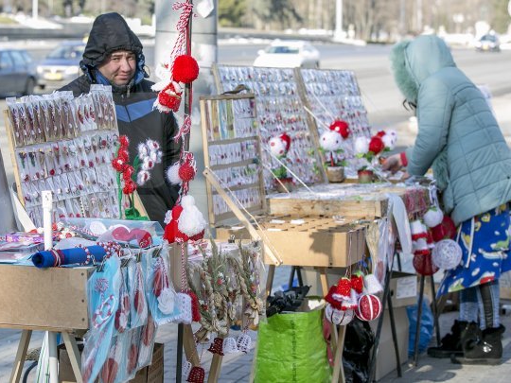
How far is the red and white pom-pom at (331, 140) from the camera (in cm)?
1421.0
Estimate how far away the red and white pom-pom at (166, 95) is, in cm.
851.4
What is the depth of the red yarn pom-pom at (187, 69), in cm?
836.6
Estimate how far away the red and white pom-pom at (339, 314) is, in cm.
1078.2
